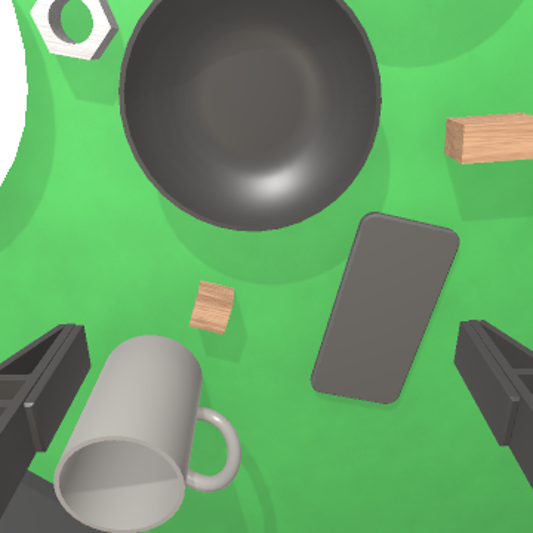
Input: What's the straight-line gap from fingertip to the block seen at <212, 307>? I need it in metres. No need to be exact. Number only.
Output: 0.26
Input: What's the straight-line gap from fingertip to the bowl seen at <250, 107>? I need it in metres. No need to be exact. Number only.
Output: 0.25
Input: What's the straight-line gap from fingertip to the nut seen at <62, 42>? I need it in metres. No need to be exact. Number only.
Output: 0.27
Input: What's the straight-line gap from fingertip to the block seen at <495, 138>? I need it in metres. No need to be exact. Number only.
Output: 0.26
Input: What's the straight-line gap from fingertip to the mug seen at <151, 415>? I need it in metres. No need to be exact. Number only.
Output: 0.23
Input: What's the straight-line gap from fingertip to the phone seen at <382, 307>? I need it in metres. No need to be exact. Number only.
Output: 0.29
